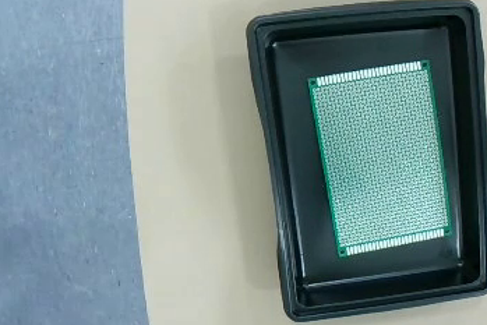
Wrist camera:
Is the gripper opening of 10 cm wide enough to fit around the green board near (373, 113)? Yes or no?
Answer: yes
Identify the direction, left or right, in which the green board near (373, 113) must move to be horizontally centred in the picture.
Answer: left
